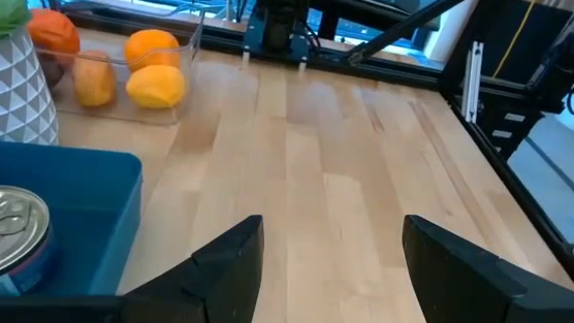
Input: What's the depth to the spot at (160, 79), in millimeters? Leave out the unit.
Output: 433
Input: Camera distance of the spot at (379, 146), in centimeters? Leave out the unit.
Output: 50.0
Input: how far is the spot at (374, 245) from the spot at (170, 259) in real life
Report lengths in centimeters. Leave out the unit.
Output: 20.2
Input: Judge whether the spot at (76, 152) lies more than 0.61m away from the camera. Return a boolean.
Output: False
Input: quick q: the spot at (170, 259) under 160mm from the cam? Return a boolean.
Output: False
